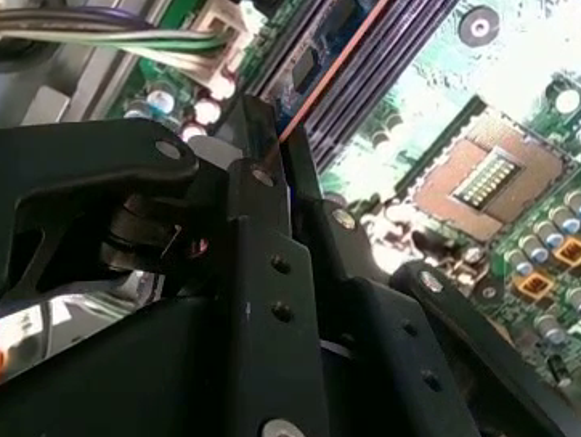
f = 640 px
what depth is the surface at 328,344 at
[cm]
Approximately 10 cm.
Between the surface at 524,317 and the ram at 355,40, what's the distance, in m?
~0.14 m
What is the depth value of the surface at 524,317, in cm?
Approximately 26 cm.
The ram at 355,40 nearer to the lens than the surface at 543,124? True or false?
True.
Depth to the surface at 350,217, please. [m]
Roughly 0.13 m.
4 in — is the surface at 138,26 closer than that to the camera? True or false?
False.
